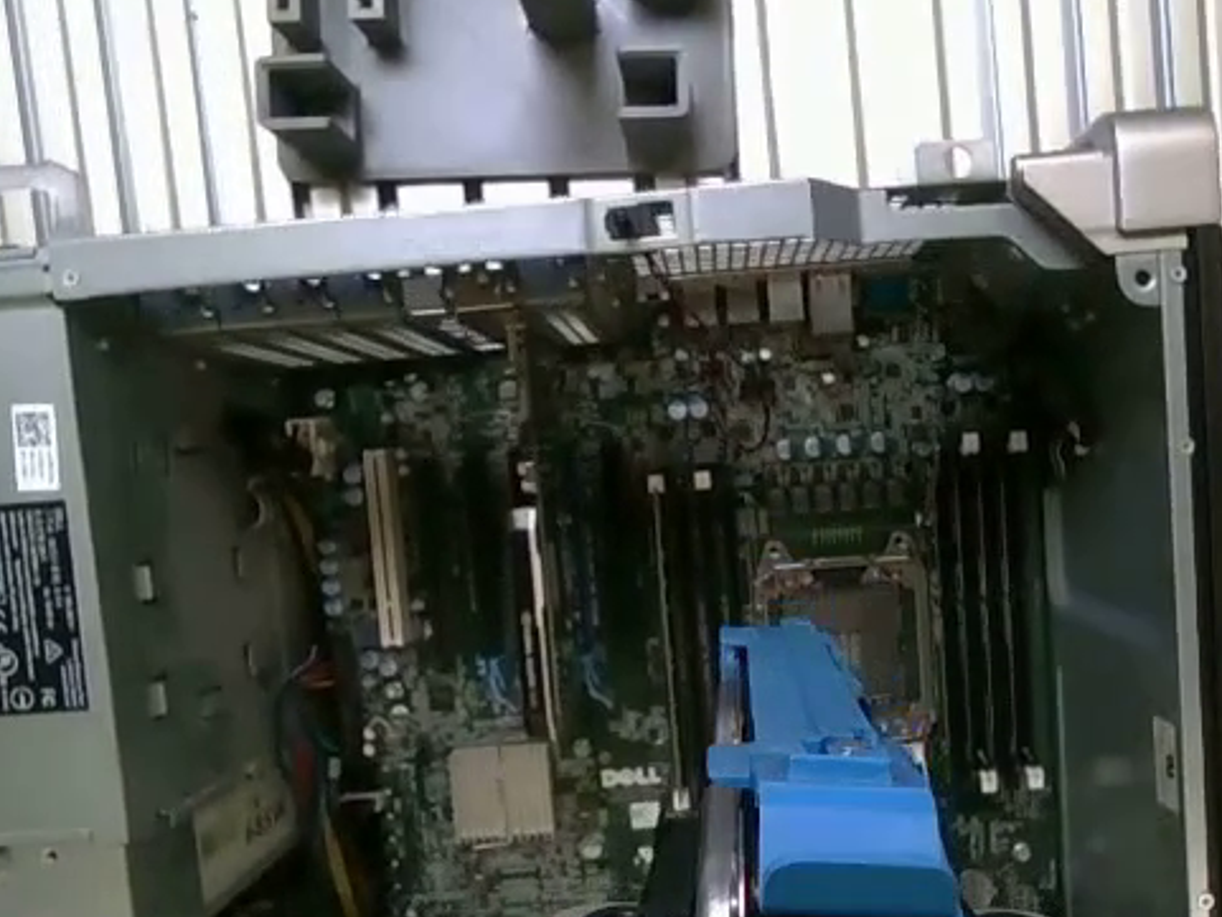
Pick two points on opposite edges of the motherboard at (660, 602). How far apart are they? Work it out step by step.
Physical size ~ 32.0 cm
Edge pixels: (329, 620), (1041, 583)
Size in pixels = sqrt((1041 - 329)**2 + (620 - 583)**2) = 713 px
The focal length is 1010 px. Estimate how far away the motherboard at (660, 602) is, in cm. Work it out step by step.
Depth = focal length * physical size / size in pixels = 1010 * 32.0 / 713 = 45.3 cm
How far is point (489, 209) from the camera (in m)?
0.293
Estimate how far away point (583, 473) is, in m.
0.449
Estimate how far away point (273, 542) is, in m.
0.423
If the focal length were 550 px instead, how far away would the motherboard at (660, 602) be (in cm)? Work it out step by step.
Depth = focal length * physical size / size in pixels = 550 * 32.0 / 713 = 24.7 cm
